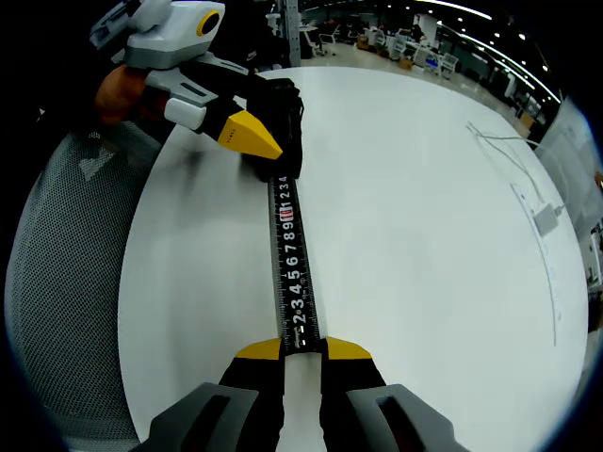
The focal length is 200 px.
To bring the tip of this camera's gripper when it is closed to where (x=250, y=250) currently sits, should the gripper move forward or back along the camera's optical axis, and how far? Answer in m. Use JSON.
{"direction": "forward", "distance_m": 0.025}

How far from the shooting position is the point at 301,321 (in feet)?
0.36

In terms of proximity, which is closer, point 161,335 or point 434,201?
point 161,335

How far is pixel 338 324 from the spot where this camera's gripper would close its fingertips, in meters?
0.02

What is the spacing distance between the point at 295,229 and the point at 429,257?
0.11 m

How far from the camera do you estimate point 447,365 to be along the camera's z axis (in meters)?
0.10

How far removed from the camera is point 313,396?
105 millimetres

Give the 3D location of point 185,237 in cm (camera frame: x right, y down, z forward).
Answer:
(-10.7, -0.2, 15.9)

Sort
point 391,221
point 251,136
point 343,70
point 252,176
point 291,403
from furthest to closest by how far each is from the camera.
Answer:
point 343,70 > point 252,176 > point 391,221 > point 251,136 > point 291,403

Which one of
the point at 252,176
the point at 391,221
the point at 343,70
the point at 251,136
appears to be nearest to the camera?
the point at 251,136

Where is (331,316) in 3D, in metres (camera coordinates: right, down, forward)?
(0.019, 0.053, 0.128)

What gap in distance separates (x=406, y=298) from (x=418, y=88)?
43.2 centimetres

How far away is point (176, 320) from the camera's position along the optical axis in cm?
12.8

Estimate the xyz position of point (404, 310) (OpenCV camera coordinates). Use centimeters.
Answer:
(7.4, 5.2, 12.6)

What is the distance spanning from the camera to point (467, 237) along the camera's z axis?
0.15 metres

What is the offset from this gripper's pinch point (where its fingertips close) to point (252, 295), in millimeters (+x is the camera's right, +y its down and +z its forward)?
(-40, -22, 11)

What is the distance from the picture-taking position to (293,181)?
0.549 feet

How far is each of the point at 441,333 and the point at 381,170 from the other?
15.8 centimetres

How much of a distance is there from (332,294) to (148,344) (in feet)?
0.55

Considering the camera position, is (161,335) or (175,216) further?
(175,216)

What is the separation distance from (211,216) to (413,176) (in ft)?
0.66

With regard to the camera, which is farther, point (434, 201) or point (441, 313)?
point (434, 201)

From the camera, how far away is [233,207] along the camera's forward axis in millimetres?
168

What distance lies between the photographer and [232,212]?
166 millimetres

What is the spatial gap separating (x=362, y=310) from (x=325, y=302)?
2.7 centimetres

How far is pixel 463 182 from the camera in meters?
0.17

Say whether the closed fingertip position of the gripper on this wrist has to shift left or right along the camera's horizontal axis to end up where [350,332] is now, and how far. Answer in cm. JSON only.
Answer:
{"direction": "right", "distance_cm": 2.8}
